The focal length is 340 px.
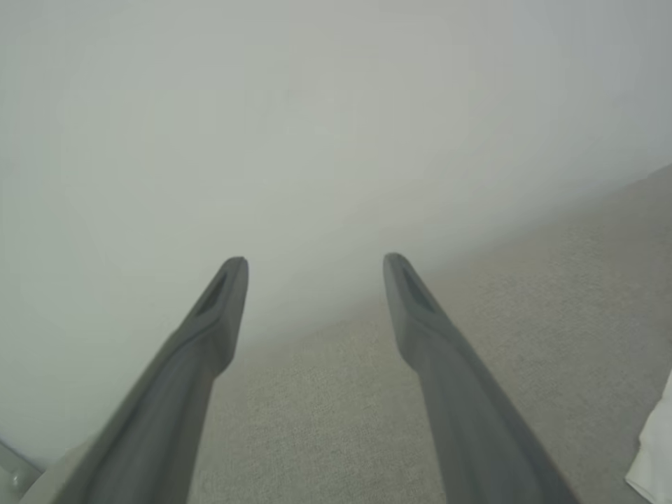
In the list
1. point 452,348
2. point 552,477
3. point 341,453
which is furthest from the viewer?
point 341,453

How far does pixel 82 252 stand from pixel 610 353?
0.602 meters

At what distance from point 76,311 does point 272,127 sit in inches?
15.40

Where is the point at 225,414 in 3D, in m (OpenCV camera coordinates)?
(-0.116, 0.170, 0.360)

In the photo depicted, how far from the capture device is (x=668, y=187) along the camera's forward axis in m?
0.441

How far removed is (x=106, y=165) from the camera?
0.426 meters

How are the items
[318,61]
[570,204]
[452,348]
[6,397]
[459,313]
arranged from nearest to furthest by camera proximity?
[452,348]
[459,313]
[318,61]
[6,397]
[570,204]

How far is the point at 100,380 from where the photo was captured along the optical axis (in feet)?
1.782

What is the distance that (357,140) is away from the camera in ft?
1.625

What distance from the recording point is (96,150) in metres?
0.418

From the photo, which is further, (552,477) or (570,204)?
(570,204)

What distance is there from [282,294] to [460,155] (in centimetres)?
36.5

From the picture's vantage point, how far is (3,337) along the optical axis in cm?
47.6

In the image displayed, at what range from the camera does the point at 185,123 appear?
0.433 meters

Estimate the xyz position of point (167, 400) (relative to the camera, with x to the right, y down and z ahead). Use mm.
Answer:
(-33, 29, 66)

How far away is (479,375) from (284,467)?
0.273 m

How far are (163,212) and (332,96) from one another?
11.11 inches

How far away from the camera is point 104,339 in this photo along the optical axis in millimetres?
517

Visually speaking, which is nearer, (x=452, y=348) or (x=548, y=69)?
(x=452, y=348)

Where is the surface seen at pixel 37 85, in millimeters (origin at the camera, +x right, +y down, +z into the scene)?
(-350, -196, 376)

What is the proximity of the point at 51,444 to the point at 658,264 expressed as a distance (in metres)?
0.900

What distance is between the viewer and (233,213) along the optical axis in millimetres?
491

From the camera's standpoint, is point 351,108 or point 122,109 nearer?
point 122,109
